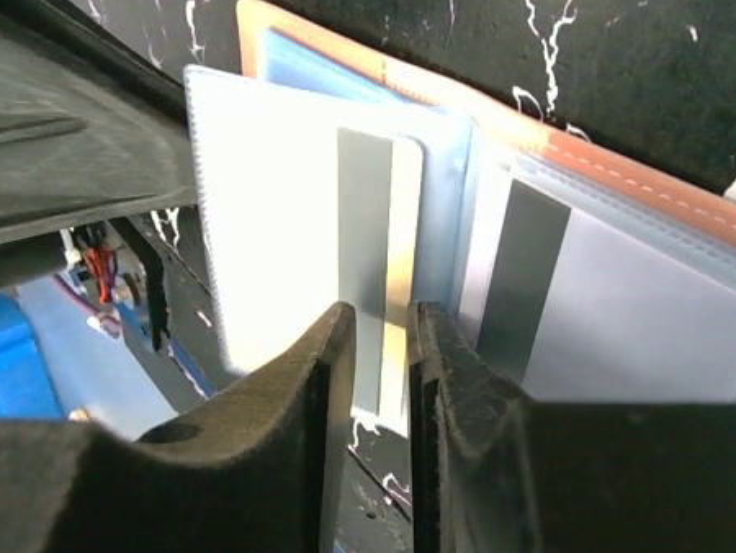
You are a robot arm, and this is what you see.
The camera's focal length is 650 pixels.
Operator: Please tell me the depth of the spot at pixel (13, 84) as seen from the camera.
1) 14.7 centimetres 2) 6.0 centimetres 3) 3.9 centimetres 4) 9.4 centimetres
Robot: 1
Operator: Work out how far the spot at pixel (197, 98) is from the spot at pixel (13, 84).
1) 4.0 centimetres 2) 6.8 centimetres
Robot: 1
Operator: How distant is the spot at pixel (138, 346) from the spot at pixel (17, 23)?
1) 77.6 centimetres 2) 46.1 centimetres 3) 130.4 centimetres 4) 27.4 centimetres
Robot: 4
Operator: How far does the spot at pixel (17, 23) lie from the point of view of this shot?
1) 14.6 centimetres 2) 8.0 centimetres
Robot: 1
